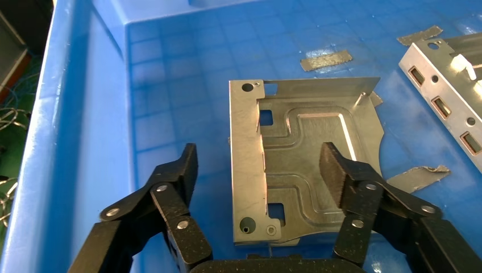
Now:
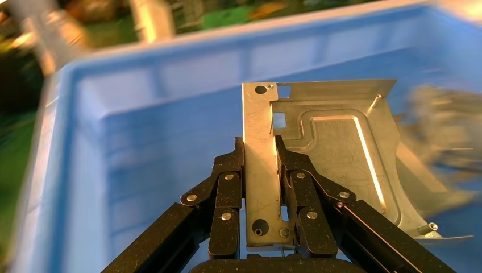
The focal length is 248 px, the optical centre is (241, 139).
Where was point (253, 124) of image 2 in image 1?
moved
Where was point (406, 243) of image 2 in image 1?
on the gripper
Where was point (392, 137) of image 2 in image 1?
moved
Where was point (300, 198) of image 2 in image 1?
on the gripper
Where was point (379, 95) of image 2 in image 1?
moved
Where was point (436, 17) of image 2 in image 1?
out of view
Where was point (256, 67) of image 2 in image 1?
out of view
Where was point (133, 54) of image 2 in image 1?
out of view
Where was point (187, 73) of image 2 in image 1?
out of view
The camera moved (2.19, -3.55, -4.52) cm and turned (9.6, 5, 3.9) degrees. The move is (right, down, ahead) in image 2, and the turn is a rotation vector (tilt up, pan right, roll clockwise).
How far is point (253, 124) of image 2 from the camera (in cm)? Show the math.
Same point in image 1: it moved, so can't triangulate
Depth by eye ≈ 16.1 cm
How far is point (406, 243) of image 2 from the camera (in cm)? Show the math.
Same point in image 1: it moves with the camera, so can't triangulate
Depth by eye ≈ 8.2 cm
